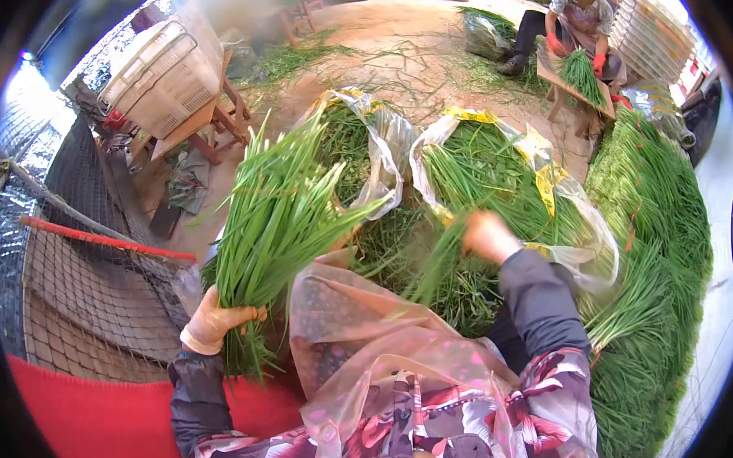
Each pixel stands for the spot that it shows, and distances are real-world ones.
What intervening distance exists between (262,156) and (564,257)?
0.630 metres

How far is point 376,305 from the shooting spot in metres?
0.528

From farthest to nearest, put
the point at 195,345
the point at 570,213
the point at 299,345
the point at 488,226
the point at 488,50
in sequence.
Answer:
the point at 488,50
the point at 570,213
the point at 299,345
the point at 488,226
the point at 195,345

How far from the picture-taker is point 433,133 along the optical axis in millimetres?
668

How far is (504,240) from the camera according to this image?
1.190ft

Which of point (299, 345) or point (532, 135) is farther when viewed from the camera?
point (532, 135)

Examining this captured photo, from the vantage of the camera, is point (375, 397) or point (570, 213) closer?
point (375, 397)

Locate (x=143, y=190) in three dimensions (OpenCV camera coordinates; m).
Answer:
(-1.420, -0.249, 1.116)

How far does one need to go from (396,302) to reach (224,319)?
0.389 metres

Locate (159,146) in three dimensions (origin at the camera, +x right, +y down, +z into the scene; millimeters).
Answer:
(-965, -390, 827)

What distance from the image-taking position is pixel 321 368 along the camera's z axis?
449 millimetres

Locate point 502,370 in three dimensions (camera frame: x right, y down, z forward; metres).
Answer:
(0.207, 0.215, 0.298)

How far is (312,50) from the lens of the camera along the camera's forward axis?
1.529m

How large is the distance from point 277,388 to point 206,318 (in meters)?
0.481

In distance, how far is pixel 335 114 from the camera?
0.878 meters

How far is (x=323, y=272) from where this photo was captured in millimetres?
543

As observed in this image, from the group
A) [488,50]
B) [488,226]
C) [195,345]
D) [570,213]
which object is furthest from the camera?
[488,50]

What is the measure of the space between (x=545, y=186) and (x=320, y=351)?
0.675 meters

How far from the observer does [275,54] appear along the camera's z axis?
5.002 feet

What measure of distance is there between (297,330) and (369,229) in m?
0.516

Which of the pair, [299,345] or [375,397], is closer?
[375,397]

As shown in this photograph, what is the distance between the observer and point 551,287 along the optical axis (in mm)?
293

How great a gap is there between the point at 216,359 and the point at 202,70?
0.988 m
